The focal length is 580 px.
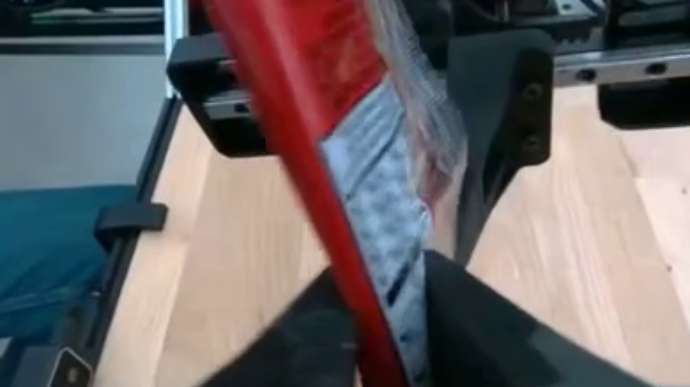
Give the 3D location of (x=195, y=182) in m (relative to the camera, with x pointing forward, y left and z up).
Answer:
(0.509, 0.134, 0.010)

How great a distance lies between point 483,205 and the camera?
0.595ft

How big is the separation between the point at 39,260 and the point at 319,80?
23.39 inches

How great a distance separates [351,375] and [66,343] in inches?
14.95

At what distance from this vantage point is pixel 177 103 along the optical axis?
580 mm

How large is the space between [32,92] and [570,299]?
6.195ft

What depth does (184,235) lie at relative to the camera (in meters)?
0.473

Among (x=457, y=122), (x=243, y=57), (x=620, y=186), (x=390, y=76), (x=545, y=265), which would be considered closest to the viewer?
(x=243, y=57)

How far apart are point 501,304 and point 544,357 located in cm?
1.6

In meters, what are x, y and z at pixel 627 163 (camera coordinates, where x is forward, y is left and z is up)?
(0.507, -0.245, 0.026)

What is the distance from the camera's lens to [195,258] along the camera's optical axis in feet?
1.505

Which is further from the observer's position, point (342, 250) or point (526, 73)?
point (526, 73)

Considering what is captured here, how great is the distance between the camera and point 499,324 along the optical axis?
76mm

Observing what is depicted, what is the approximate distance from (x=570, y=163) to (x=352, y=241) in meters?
0.474

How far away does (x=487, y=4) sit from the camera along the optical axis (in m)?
0.193

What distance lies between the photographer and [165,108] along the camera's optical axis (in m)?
0.577

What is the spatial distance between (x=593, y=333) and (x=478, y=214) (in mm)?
281

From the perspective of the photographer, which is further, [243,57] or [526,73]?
[526,73]

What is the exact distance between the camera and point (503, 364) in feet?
0.214

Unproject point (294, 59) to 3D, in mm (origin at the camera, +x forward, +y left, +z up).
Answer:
(73, 6, 17)

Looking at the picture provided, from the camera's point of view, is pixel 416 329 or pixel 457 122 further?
pixel 457 122

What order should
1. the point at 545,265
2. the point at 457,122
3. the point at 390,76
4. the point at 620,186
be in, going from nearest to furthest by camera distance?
the point at 390,76 → the point at 457,122 → the point at 545,265 → the point at 620,186

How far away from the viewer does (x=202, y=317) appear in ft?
1.395
